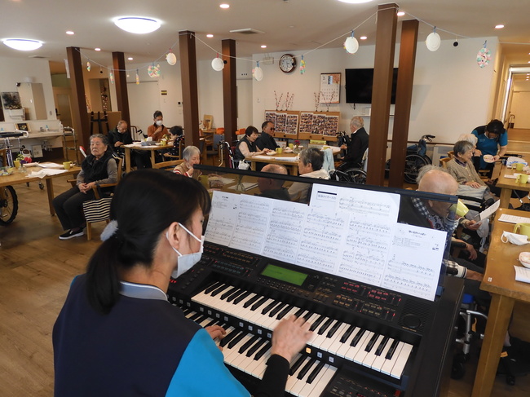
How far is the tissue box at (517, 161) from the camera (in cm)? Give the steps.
Edge pixels: (505, 164), (527, 163)
True span ≈ 29.5 cm
Apparent span = √((527 - 505)² + (164 - 163)²) = 22 px
Focal length ≈ 370 px
Depth = focal length × true span / apparent span = 370 × 29.5 / 22 = 496.1 cm
